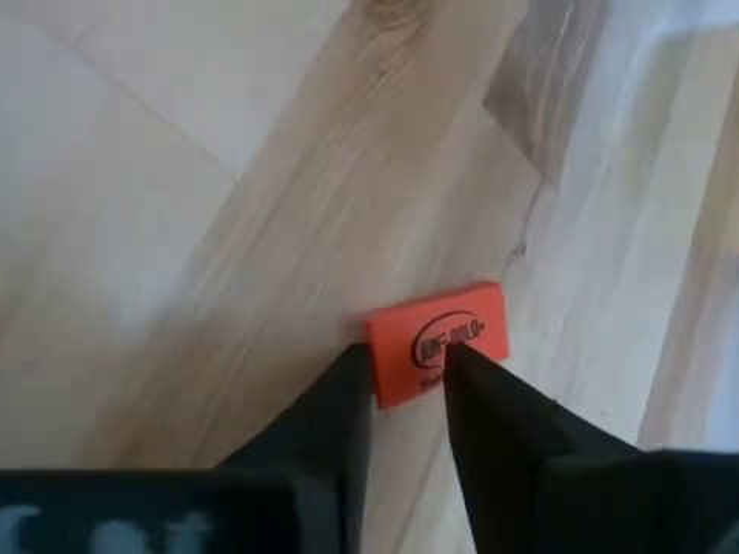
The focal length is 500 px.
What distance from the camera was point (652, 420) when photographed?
0.196 meters

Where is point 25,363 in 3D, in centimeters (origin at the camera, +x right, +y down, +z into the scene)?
(-5.1, 1.3, 7.1)

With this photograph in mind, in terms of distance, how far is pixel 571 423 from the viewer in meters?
0.069

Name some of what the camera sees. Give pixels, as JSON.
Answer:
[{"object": "red-orange eraser", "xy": [436, 342]}]

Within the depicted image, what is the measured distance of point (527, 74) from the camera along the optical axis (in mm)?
143

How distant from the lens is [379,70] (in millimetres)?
110

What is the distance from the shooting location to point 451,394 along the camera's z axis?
0.319 ft

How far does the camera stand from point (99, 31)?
0.076 metres

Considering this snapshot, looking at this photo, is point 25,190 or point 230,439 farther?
point 230,439

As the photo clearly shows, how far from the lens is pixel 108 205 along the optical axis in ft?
0.254

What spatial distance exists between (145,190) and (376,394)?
6.3 centimetres

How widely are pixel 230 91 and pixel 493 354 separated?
0.288 ft

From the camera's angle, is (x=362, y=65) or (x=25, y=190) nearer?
(x=25, y=190)

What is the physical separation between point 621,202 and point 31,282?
0.576ft

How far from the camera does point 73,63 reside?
0.074m

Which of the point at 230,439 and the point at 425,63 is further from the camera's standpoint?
the point at 425,63

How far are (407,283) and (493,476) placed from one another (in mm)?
49

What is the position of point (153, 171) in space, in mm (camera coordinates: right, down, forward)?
(-36, -18, 82)
